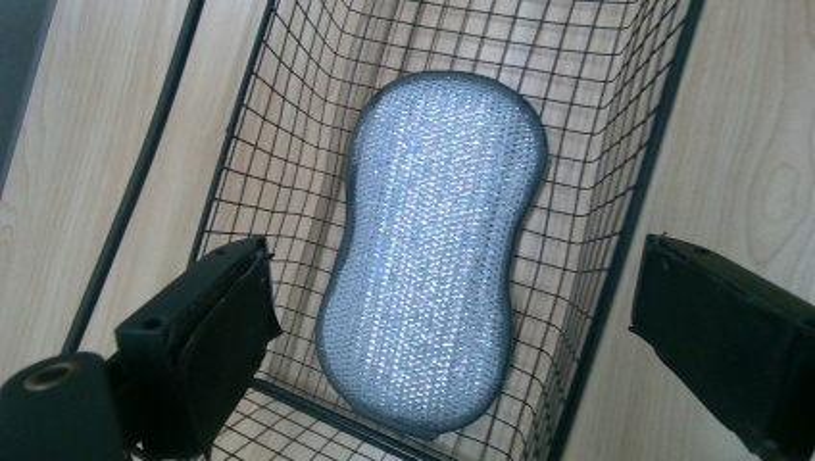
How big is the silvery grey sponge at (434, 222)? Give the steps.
True size ≈ 17.1 cm
Edge pixels: (396, 429), (463, 74)
Size in pixels = √((463 - 396)² + (429 - 74)²) = 361 px
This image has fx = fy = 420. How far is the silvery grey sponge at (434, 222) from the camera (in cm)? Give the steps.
Depth = focal length · true size / size in pixels = 420 · 17.1 / 361 = 19.9 cm
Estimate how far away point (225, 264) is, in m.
0.078
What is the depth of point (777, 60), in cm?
18.3
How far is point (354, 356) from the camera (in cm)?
20.0
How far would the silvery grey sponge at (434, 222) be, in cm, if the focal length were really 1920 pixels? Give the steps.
Depth = focal length · true size / size in pixels = 1920 · 17.1 / 361 = 90.9 cm
